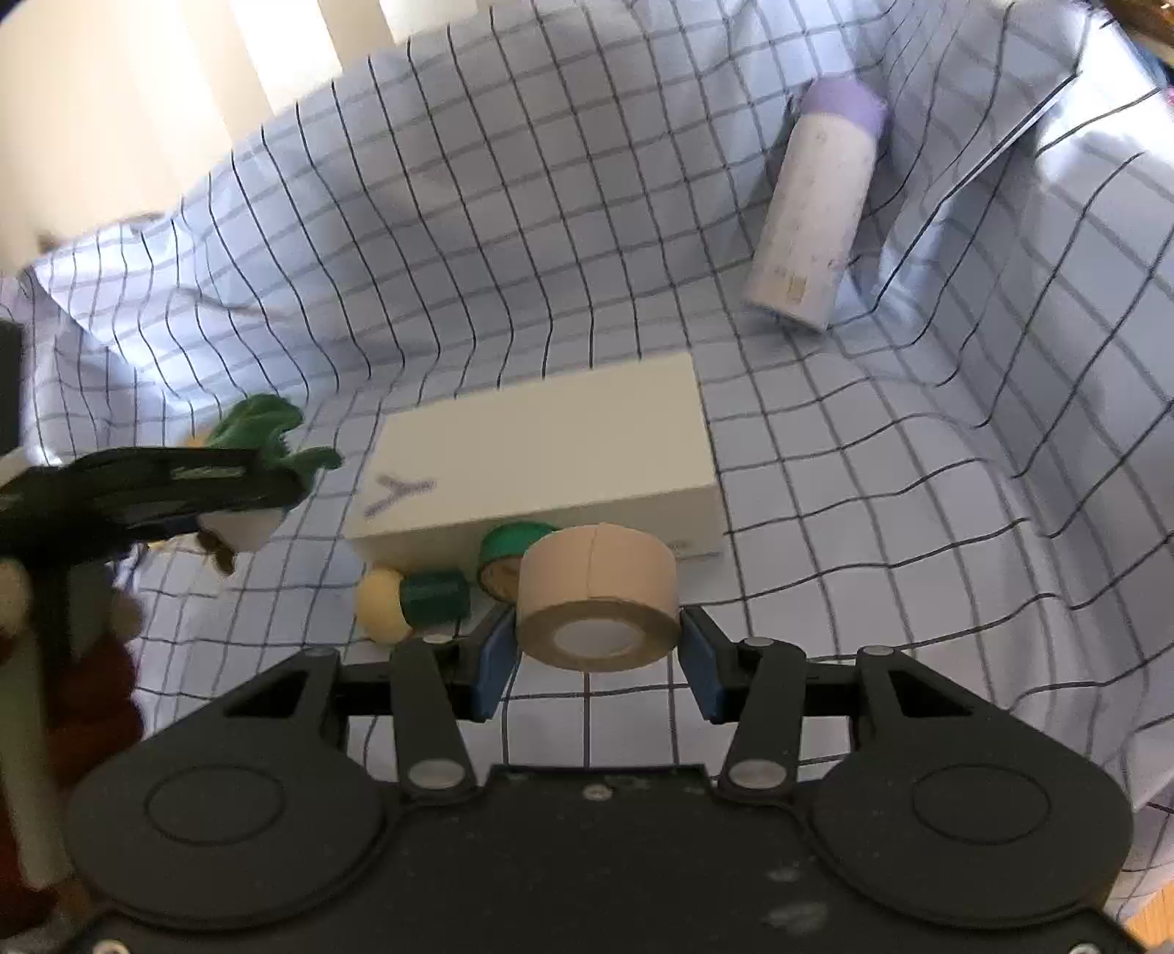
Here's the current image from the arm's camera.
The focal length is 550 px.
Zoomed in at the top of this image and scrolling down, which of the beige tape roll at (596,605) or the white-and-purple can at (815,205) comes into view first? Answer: The white-and-purple can
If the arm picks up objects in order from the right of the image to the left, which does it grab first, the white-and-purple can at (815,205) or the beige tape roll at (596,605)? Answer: The white-and-purple can
